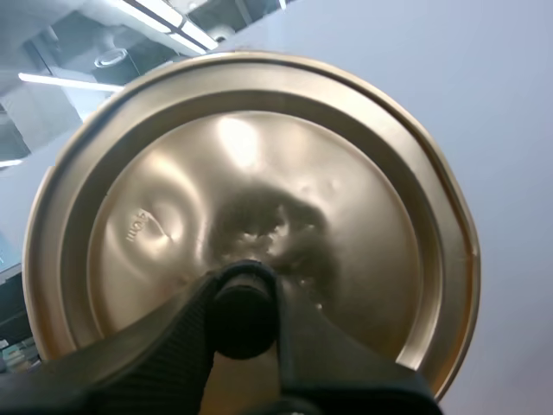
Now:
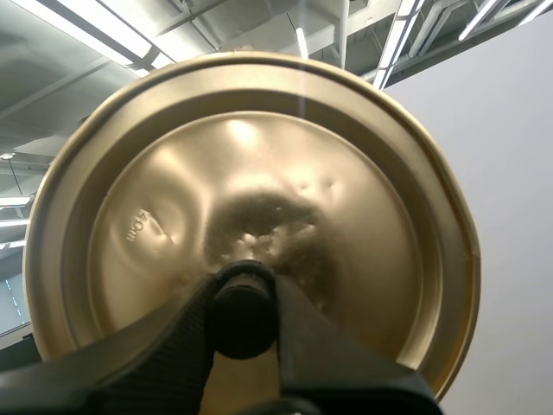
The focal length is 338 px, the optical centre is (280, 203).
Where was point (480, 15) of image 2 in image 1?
out of view
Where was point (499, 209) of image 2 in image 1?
[464, 77]
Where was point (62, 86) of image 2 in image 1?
out of view
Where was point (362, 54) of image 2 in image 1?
out of view
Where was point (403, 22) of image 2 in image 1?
out of view
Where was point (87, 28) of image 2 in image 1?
out of view
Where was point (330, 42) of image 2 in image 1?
out of view
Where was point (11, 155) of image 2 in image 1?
out of view
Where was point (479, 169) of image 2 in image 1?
[445, 29]
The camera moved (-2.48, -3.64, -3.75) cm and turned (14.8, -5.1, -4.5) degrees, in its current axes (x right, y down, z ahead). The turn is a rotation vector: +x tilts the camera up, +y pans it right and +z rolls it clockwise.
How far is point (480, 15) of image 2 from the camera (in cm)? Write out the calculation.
Same point in image 1: out of view, so can't triangulate
Depth by eye: about 362.0 cm
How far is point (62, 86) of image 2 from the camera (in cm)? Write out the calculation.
Same point in image 1: out of view, so can't triangulate
Depth by eye: about 306.7 cm
